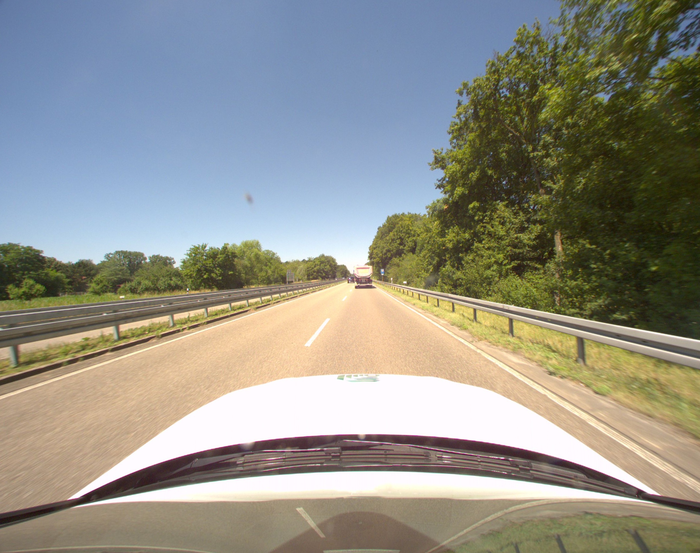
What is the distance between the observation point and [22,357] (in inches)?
214

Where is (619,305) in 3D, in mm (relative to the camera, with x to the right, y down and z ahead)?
(7046, 804, 6987)

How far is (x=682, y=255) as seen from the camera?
535 cm

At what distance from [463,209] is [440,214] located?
7.64 feet

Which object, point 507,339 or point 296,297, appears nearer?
point 507,339

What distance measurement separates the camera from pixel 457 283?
642 inches

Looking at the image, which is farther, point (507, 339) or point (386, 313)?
point (386, 313)

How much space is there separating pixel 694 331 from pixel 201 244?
48056 mm

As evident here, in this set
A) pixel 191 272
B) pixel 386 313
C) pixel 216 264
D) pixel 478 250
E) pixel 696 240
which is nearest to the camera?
pixel 696 240

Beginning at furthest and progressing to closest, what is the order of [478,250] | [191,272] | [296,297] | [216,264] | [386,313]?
1. [216,264]
2. [191,272]
3. [296,297]
4. [478,250]
5. [386,313]

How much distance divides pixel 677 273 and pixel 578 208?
2531mm

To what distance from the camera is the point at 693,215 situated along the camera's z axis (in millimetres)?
5133

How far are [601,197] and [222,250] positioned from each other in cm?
4461

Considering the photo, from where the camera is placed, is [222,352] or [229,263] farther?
[229,263]

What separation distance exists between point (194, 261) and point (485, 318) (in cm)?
4189

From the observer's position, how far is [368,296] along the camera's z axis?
824 inches

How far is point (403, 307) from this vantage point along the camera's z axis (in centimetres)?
1283

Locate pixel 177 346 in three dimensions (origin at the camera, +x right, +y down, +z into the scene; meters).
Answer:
(-4.10, 1.64, 6.04)

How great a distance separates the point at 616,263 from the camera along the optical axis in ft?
21.5

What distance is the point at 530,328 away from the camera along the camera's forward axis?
7294 mm

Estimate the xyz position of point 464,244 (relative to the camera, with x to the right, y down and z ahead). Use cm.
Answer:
(616, -170, 1471)

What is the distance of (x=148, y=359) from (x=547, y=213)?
1071cm

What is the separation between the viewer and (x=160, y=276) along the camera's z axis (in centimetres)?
7153
